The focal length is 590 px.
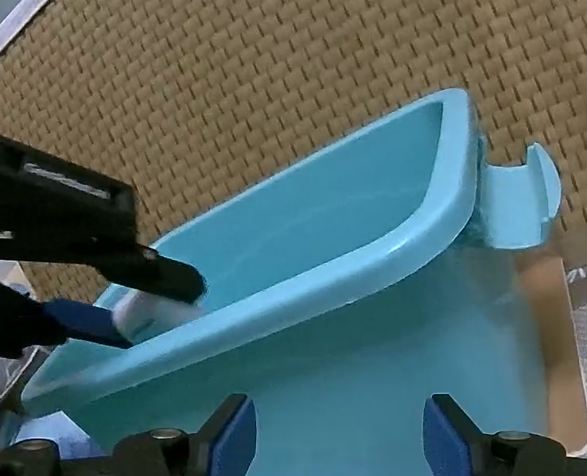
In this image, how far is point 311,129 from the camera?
45.9 cm

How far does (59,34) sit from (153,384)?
39.2 centimetres

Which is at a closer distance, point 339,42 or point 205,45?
point 339,42

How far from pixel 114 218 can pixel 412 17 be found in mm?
288

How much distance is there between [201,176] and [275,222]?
0.473 feet

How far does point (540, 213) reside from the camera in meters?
0.228

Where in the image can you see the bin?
(338, 257)

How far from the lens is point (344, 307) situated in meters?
0.207

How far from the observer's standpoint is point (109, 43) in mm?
493

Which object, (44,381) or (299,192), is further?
(299,192)

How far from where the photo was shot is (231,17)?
451 millimetres

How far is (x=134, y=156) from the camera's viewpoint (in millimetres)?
523

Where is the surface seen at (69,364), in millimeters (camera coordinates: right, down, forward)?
(-132, 72, 325)

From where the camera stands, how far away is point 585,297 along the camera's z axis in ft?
1.141

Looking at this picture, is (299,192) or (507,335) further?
(299,192)

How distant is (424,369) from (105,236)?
5.21 inches

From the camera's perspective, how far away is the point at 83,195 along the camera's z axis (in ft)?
0.671

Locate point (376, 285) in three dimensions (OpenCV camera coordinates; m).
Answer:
(0.026, 0.015, 0.185)

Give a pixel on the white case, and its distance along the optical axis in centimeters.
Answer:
[151, 315], 27.4 centimeters
